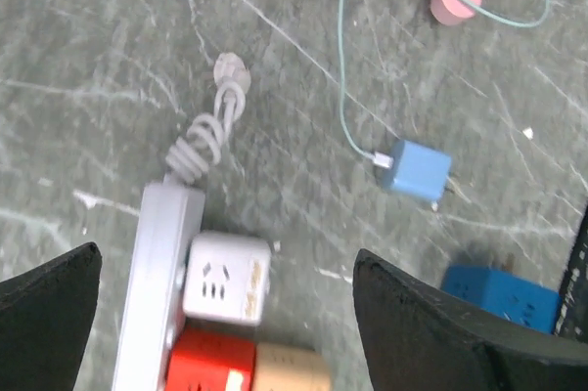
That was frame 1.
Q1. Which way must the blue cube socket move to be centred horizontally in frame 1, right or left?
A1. left

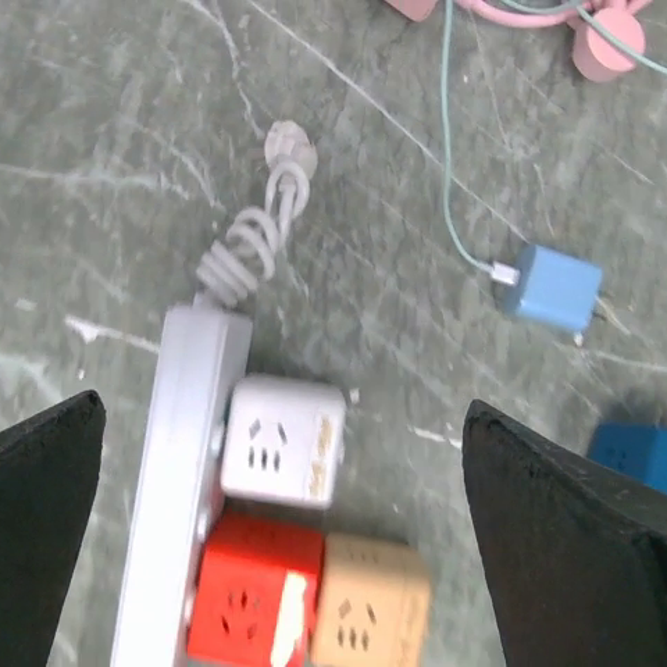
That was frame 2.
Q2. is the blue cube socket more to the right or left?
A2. right

